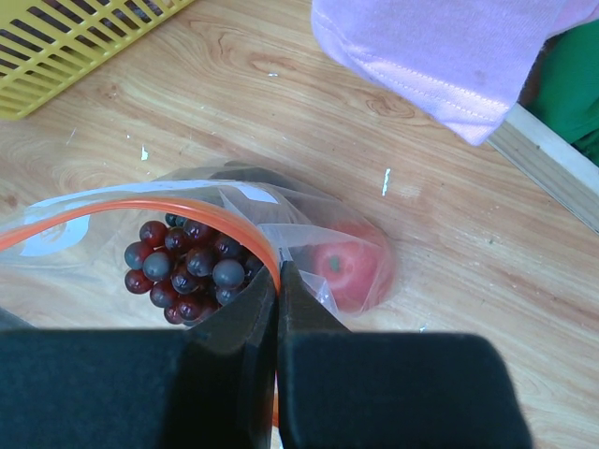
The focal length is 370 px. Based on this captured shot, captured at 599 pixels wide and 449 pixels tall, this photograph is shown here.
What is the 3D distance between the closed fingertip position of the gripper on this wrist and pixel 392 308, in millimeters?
220

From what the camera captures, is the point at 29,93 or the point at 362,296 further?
the point at 29,93

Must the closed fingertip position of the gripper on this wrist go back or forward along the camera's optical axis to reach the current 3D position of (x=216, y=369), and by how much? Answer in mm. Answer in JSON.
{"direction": "back", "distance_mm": 105}

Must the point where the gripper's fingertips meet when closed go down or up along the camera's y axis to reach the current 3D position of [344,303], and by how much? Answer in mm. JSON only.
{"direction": "down", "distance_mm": 53}

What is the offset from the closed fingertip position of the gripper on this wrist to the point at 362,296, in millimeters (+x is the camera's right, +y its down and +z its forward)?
(66, 48, 178)

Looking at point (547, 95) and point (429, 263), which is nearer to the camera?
point (547, 95)

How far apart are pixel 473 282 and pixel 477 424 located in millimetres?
334

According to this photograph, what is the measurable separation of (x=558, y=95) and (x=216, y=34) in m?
0.32

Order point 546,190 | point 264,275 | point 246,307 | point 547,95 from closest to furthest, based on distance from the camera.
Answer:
1. point 246,307
2. point 264,275
3. point 547,95
4. point 546,190

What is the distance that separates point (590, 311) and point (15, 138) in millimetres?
613

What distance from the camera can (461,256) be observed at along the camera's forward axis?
32.9 cm

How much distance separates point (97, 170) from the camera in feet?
1.30

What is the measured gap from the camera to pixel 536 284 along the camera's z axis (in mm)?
318

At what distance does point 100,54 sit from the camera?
0.38m

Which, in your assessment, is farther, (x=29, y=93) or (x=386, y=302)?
(x=29, y=93)

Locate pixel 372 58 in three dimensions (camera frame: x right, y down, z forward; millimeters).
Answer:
(31, -68, 149)

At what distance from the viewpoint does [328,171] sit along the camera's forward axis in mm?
353

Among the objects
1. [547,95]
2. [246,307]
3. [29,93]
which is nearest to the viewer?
[246,307]

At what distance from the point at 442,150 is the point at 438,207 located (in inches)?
2.09

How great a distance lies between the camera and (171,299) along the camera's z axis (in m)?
0.22

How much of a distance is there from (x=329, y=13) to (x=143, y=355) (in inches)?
6.27

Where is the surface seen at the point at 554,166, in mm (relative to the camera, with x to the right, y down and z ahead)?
(198, -43, 277)

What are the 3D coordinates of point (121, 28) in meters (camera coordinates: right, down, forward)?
(-0.174, -0.191, 0.356)

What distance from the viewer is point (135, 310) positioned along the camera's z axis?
15.02 inches

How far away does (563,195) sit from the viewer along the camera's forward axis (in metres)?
0.30

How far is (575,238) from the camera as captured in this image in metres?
0.31

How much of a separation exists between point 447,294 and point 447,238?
5.0 centimetres
